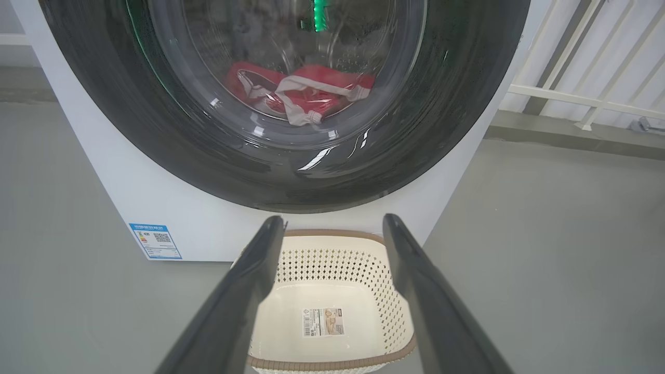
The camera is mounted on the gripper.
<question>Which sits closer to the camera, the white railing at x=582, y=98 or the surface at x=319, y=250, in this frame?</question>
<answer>The surface at x=319, y=250.</answer>
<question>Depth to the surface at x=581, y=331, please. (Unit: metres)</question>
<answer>0.526 m.</answer>
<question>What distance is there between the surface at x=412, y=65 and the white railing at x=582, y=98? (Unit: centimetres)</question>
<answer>150.5 cm.</answer>
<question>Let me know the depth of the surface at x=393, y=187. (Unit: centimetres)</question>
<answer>37.4 cm.</answer>
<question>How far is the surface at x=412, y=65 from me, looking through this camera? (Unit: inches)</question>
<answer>12.7 in.</answer>
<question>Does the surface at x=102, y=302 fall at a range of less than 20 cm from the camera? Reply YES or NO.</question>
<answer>NO.</answer>
